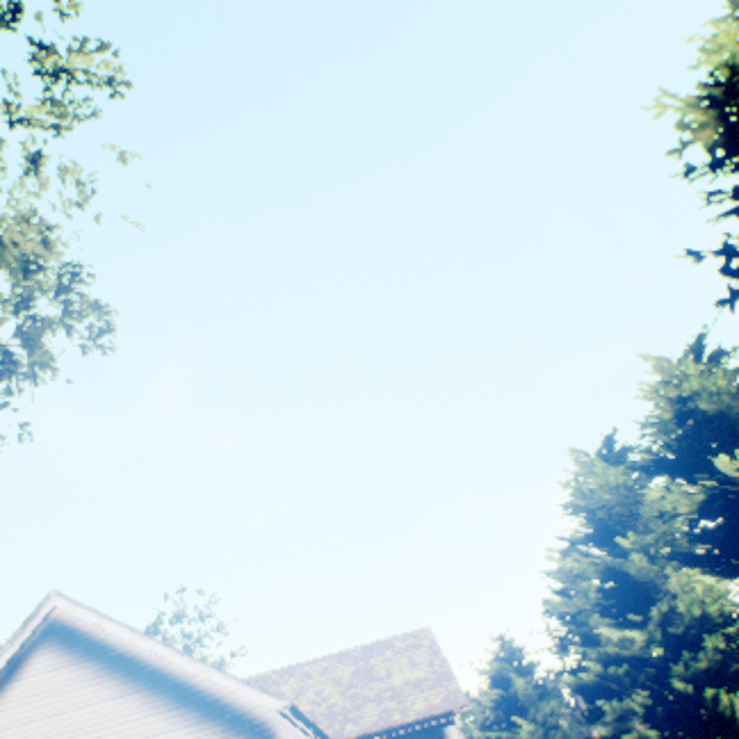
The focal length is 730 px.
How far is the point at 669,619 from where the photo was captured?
54.3ft

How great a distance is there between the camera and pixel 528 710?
36864 millimetres

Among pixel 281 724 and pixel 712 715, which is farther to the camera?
pixel 281 724

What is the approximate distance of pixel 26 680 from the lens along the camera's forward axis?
1721cm

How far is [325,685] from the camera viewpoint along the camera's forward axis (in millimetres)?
28876

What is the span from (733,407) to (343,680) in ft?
70.4

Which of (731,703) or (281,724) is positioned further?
(281,724)

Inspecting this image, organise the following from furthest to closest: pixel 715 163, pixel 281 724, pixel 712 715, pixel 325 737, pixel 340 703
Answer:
pixel 340 703 → pixel 325 737 → pixel 281 724 → pixel 712 715 → pixel 715 163

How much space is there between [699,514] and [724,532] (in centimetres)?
48

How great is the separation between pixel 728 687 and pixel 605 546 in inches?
160

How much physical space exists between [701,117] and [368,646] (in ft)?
88.1

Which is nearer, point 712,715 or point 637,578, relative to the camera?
point 712,715

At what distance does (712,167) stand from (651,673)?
10.8 m

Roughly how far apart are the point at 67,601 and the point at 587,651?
1470 centimetres

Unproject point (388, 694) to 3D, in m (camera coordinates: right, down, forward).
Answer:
(0.74, 12.83, 27.07)

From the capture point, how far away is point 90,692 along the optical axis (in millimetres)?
16974

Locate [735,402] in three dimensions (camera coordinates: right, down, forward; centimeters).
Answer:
(602, 70, 1289)

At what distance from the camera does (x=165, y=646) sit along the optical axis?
1696cm

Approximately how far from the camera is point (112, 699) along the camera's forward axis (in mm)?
16861

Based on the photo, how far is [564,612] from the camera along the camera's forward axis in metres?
22.6

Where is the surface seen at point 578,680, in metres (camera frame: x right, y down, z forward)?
(6.10, 9.27, 20.92)

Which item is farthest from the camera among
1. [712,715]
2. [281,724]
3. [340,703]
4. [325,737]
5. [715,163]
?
[340,703]

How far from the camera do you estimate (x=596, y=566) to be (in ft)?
56.5
